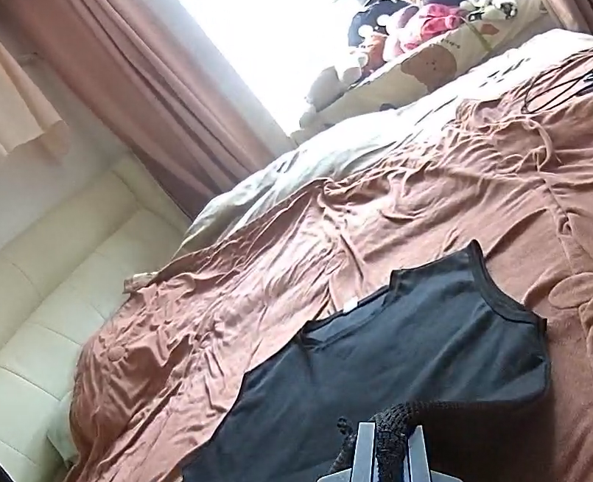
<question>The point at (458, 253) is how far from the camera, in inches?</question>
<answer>Looks like 22.0 in.</answer>
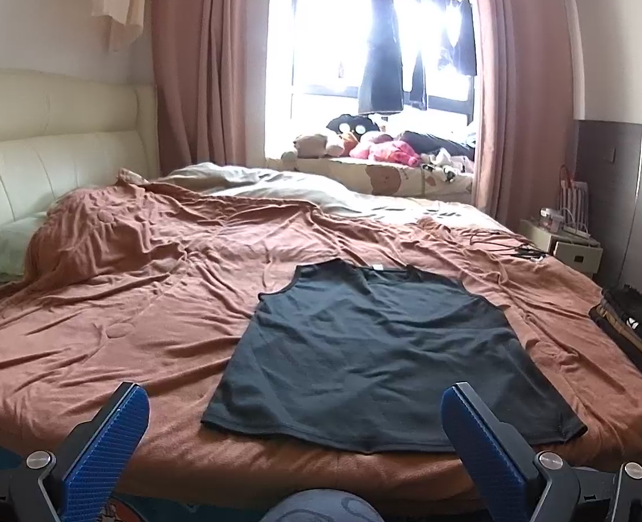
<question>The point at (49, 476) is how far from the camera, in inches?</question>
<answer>Looks like 2.1 in.</answer>
